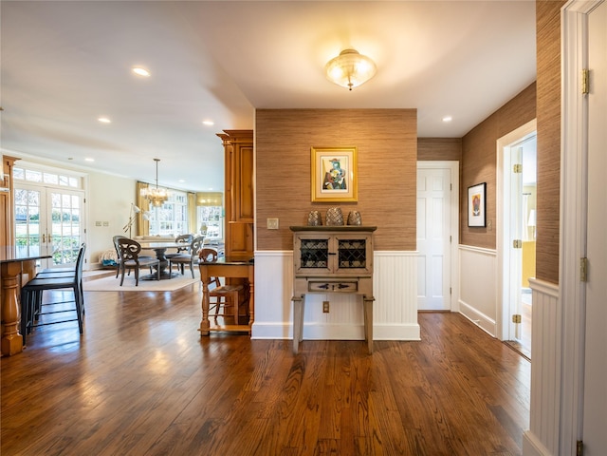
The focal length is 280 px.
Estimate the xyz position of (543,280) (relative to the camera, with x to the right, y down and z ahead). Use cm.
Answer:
(121, 26, 139)

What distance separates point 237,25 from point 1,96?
3276mm

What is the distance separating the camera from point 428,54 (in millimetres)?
2014

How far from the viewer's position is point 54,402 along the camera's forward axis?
1.90 metres

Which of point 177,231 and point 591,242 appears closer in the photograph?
point 591,242

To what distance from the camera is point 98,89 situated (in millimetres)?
2932

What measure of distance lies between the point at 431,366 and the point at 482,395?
0.46 meters

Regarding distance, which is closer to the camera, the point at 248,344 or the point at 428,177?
the point at 248,344

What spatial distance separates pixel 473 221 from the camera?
354 centimetres

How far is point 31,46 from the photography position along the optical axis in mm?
2211

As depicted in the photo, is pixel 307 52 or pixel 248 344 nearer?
pixel 307 52

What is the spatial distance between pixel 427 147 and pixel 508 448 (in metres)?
3.41

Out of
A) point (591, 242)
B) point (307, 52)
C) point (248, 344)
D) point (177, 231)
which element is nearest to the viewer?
point (591, 242)

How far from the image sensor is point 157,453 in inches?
57.9

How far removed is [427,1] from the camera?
5.10 feet

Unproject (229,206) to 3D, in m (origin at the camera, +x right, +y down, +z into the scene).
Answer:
(-1.06, -0.30, 3.95)

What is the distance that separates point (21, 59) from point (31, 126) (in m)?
2.37

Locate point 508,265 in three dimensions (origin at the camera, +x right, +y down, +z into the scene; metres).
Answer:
(2.19, 0.40, 2.96)

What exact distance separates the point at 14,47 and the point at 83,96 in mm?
886

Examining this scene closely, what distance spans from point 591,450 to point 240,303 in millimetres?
3115

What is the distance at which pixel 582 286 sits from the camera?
117 centimetres

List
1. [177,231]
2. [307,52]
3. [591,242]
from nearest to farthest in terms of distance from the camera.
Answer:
[591,242] < [307,52] < [177,231]

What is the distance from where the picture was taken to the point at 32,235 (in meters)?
5.84
